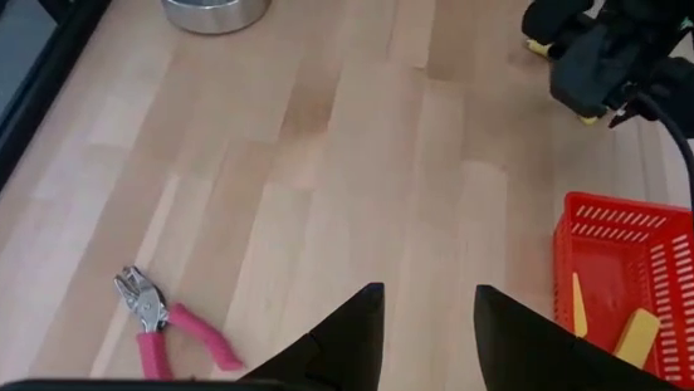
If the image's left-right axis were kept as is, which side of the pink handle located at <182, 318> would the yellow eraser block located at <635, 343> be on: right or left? right
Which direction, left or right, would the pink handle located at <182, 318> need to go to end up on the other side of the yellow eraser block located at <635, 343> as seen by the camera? right
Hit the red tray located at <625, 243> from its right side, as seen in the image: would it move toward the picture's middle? yes
